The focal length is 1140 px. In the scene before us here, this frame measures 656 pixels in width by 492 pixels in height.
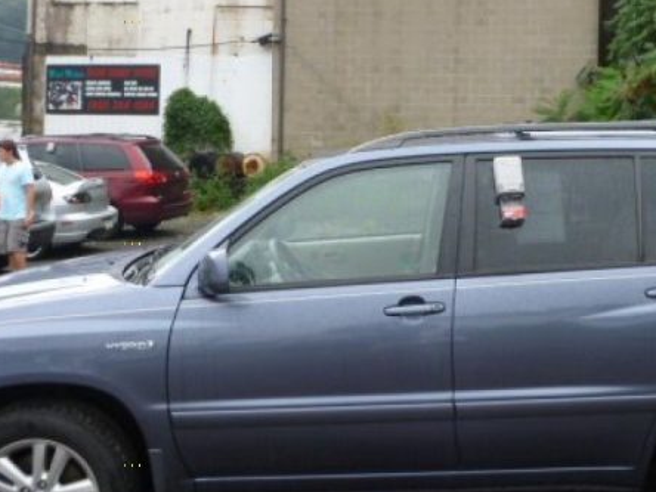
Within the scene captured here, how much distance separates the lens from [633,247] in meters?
4.65

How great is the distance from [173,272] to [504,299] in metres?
1.35

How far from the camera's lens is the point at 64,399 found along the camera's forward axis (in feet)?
15.4

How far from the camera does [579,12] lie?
2232cm

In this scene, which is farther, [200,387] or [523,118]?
[523,118]

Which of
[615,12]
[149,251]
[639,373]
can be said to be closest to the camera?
[639,373]

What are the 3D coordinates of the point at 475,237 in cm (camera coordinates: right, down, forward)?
(61, -4, 467)

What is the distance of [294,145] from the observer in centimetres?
2470

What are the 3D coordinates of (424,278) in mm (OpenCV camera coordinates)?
(394, 132, 4632)

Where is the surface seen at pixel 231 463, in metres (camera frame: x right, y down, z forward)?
(-0.38, 0.86, 4.61)

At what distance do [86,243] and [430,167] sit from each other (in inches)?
503

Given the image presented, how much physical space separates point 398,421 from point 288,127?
20.5 metres

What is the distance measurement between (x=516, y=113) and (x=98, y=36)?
9928 mm

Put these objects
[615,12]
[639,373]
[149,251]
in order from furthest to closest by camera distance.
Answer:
[615,12] → [149,251] → [639,373]

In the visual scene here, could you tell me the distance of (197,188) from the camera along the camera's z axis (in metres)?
23.5

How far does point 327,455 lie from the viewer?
4578mm

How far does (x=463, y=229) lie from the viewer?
15.4 ft

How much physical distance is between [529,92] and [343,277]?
1878 centimetres

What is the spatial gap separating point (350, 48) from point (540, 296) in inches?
786

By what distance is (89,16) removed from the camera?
2629cm

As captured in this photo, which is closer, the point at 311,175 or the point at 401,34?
the point at 311,175

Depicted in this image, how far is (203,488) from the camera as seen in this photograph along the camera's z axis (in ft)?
15.3
